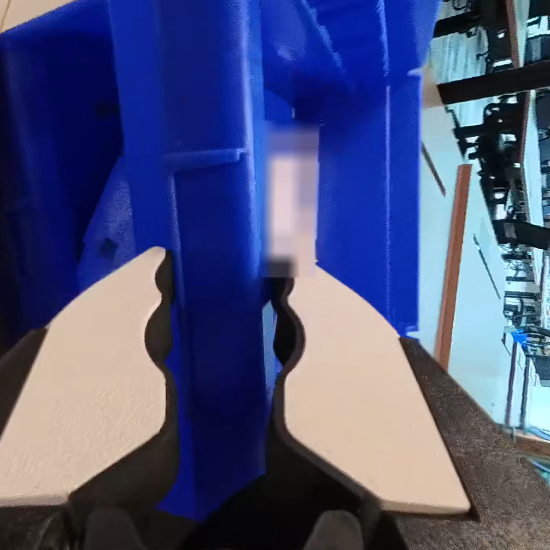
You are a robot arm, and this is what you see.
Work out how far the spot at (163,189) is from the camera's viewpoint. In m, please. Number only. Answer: 0.131
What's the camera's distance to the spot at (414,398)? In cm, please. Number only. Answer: 8.3
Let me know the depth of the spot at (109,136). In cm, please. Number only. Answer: 22.8
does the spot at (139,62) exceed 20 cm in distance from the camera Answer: no
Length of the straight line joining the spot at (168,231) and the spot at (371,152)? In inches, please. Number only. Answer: 10.0
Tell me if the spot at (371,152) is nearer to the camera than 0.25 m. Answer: no
